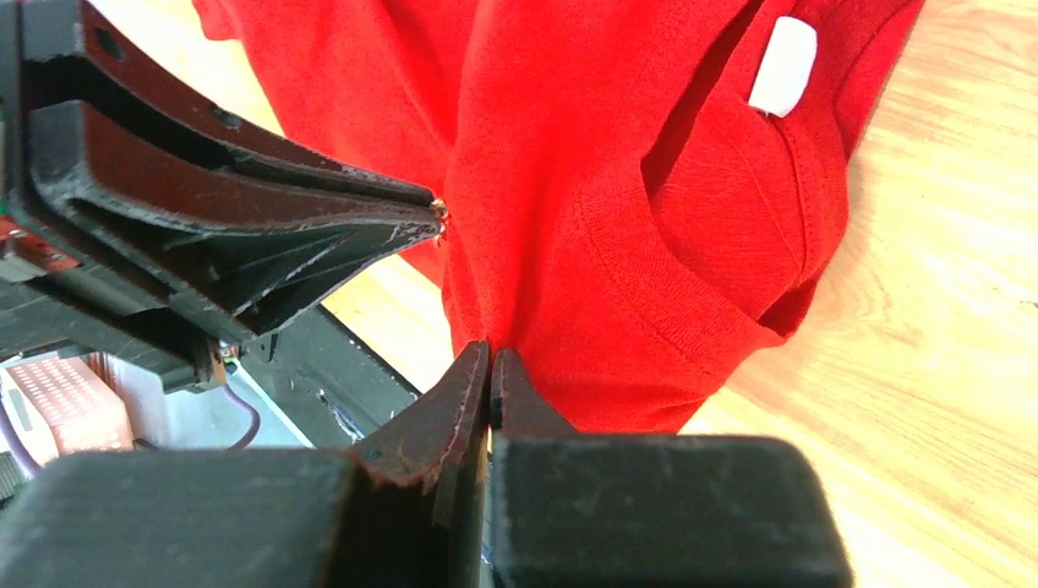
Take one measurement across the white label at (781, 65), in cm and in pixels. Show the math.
Actual size ≈ 1.4 cm
Edge pixels: (763, 60), (809, 75)
Apparent size = √((809 − 763)² + (75 − 60)²) = 48 px
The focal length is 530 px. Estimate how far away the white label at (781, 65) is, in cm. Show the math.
Distance = focal length × actual size / apparent size = 530 × 1.4 / 48 = 15.5 cm
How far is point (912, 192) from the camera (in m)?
0.166
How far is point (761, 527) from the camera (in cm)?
3.1
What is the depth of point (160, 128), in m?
0.135
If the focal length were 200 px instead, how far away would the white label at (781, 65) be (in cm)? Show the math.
Distance = focal length × actual size / apparent size = 200 × 1.4 / 48 = 5.8 cm
